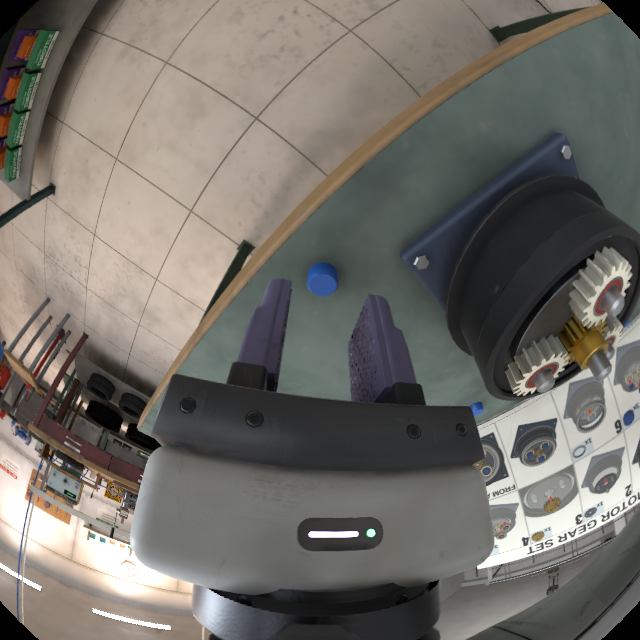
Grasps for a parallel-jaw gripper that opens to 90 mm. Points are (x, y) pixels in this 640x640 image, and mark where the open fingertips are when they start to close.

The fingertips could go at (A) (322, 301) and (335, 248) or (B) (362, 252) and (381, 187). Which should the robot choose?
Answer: A

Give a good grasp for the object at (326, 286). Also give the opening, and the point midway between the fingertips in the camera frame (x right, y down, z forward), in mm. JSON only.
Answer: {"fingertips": [[289, 275], [355, 277]], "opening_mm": 40, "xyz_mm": [2, -27, 156]}

